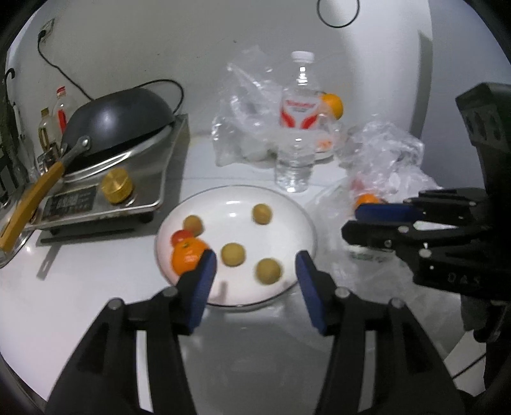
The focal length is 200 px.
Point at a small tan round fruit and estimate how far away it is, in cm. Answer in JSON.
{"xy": [233, 252], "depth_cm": 19.3}
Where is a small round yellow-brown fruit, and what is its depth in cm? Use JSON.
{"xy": [268, 271], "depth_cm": 17.6}
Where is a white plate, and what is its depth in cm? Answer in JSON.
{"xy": [224, 209], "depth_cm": 26.9}
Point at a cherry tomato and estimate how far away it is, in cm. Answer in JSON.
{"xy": [178, 235], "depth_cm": 20.4}
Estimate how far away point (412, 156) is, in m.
0.25
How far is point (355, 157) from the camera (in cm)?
29.9
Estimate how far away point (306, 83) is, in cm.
22.8
